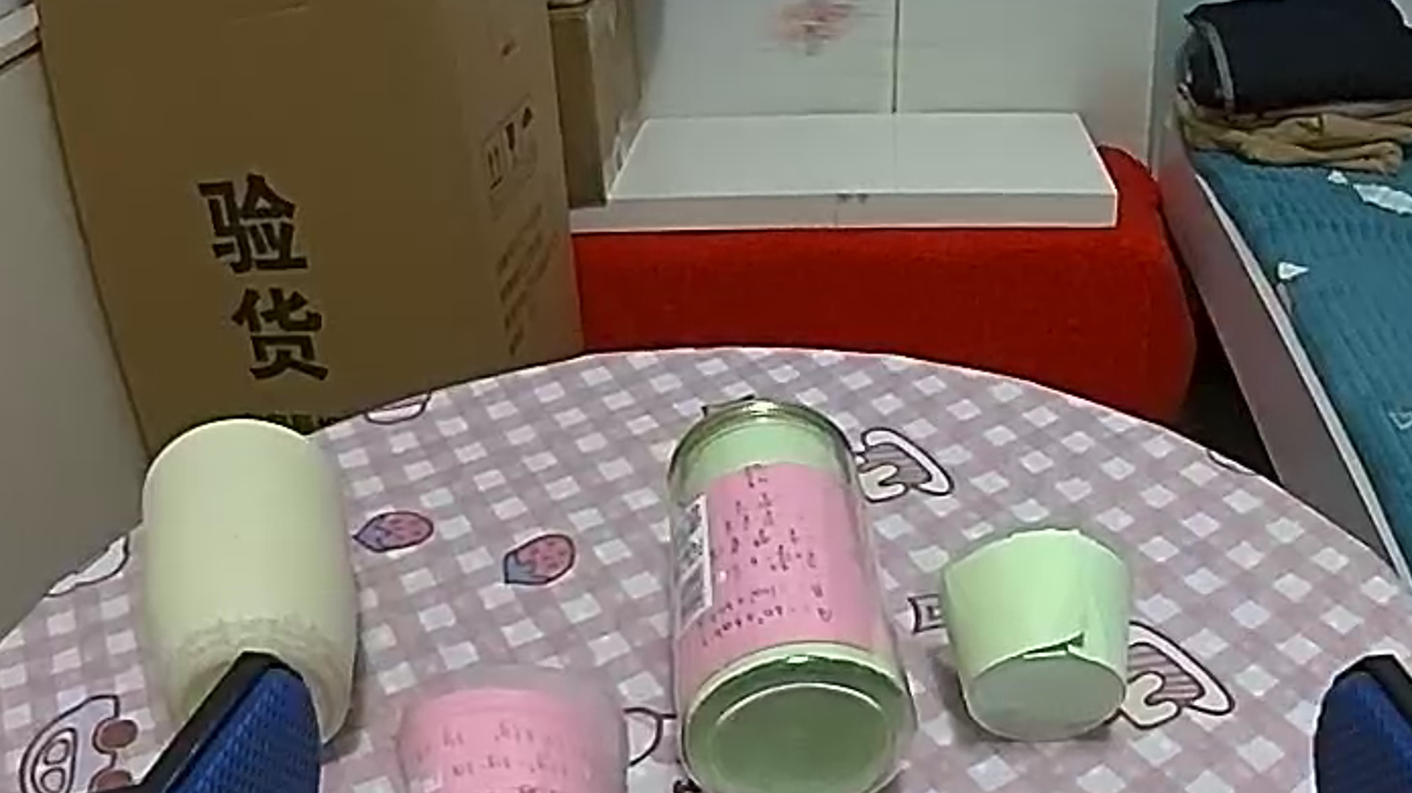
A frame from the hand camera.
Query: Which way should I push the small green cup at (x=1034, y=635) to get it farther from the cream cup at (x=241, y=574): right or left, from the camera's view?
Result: right
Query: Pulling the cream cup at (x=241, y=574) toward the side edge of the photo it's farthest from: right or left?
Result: right
